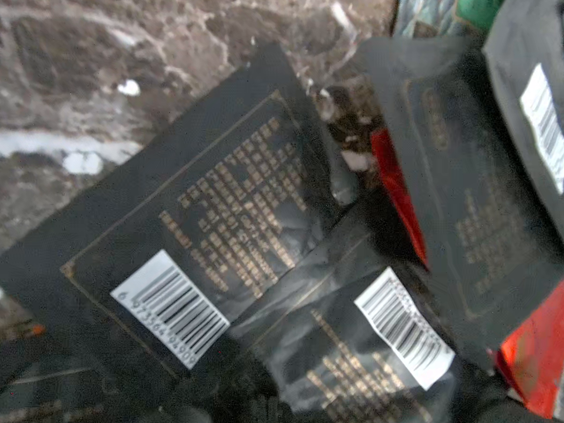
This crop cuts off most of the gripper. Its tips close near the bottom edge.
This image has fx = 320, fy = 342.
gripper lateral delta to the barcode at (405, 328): right: 40 millimeters
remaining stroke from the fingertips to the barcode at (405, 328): 11 millimeters
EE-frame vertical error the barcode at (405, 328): up: 22 millimeters
